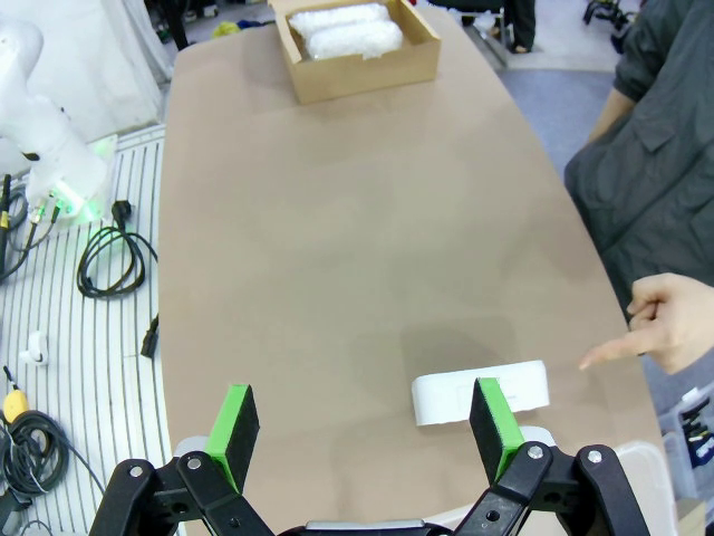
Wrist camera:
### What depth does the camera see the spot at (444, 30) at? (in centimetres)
72.8 centimeters

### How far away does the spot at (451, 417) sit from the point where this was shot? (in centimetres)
36.0 centimeters

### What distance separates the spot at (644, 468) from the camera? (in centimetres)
30.4 centimeters

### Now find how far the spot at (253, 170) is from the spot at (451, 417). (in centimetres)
43.0 centimeters

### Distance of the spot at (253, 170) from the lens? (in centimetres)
57.2 centimeters

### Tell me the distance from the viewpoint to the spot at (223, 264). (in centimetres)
51.0 centimeters

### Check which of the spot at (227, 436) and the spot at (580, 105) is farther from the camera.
the spot at (580, 105)

